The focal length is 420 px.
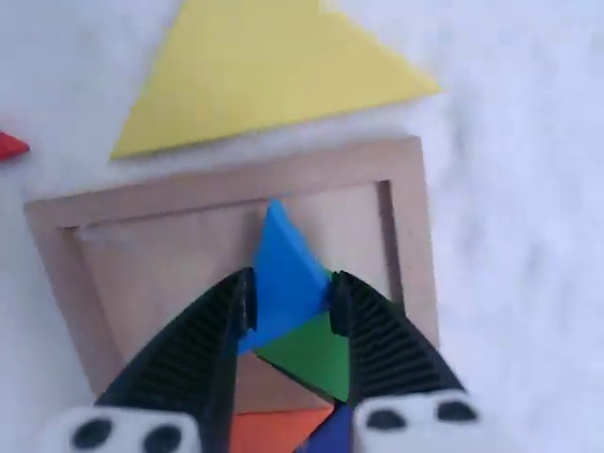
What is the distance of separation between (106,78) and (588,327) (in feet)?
0.549

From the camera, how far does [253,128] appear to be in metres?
0.118

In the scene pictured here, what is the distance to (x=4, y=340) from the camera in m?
0.159

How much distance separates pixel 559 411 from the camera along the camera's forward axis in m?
0.147

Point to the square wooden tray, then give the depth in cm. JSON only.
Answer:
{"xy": [412, 236], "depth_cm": 12.4}

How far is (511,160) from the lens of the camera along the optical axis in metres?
0.123

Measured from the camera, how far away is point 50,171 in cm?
13.5

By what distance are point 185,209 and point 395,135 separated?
68 mm

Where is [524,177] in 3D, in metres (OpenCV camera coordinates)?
(0.062, -0.014, 0.124)

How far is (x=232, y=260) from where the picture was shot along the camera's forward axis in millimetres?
138

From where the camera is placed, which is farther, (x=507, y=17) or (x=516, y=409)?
(x=516, y=409)

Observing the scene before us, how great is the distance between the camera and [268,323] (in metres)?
0.131

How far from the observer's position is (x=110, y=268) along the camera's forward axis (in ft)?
0.465

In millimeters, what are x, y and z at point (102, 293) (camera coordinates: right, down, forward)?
(-71, 22, 145)

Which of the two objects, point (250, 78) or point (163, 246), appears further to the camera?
point (163, 246)

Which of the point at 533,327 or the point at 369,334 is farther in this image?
the point at 533,327

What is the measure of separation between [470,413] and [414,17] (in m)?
0.096

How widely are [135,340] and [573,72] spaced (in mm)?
159
